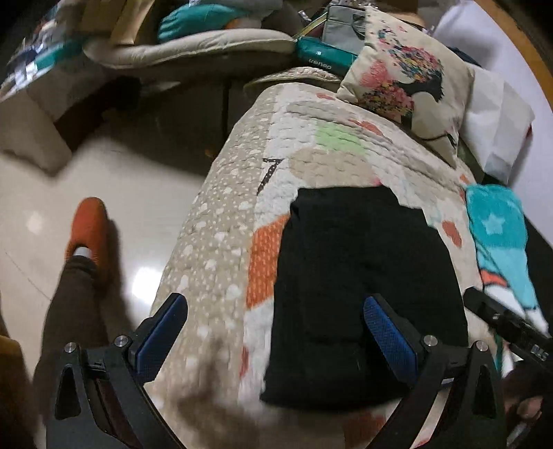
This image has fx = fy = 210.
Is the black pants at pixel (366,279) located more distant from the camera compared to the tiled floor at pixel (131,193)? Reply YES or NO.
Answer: NO
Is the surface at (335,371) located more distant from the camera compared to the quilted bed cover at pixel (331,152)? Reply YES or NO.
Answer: NO
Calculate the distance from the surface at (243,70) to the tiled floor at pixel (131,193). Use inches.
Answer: It's about 19.4 in.
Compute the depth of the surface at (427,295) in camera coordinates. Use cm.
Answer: That's 13.1 cm.
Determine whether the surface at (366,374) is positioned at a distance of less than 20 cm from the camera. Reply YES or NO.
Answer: YES
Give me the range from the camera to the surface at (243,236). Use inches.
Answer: Roughly 7.9 in.
